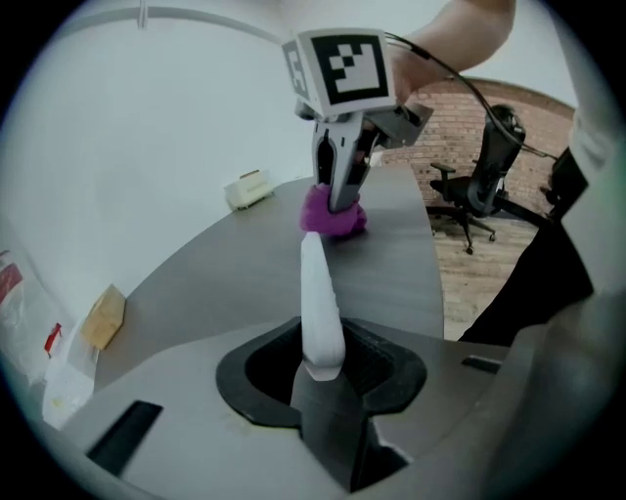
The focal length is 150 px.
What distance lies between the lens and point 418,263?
0.143m

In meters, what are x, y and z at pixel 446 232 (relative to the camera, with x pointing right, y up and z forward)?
(1.267, 0.140, 1.144)

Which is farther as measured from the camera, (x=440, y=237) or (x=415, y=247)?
(x=440, y=237)

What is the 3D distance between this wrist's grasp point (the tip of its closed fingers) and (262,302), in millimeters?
86

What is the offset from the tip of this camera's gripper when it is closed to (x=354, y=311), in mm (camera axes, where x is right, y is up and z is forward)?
(27, -3, 13)

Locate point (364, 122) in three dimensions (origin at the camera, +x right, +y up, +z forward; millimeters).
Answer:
(39, 98, 92)

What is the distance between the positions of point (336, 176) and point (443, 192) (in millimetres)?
1316

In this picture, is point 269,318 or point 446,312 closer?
point 269,318

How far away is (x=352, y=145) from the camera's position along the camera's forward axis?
0.111 m

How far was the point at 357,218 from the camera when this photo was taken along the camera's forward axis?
213mm

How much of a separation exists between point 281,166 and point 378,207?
2.935ft

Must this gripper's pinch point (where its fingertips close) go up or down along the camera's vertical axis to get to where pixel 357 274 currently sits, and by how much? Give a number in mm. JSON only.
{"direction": "up", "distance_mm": 23}

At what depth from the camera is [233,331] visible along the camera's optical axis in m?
0.134

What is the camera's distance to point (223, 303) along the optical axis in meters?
0.174

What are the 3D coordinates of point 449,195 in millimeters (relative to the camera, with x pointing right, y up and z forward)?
(1068, 412, 897)

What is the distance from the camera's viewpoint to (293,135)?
100.5cm

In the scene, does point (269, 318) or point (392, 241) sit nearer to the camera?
point (269, 318)

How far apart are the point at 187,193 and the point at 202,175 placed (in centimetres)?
11.6

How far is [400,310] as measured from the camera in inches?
4.32

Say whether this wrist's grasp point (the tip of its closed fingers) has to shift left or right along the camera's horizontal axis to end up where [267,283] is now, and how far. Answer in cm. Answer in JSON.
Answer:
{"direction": "left", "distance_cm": 7.0}

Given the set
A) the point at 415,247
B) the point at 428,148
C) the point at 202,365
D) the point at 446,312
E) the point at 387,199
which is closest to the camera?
the point at 202,365

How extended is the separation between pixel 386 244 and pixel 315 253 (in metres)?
0.105

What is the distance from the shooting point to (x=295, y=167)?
105.8cm

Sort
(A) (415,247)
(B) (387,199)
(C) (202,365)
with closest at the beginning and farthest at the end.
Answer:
1. (C) (202,365)
2. (A) (415,247)
3. (B) (387,199)

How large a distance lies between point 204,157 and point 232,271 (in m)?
0.664

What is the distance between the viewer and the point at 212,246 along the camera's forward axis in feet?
1.204

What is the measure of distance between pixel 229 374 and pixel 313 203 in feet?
0.589
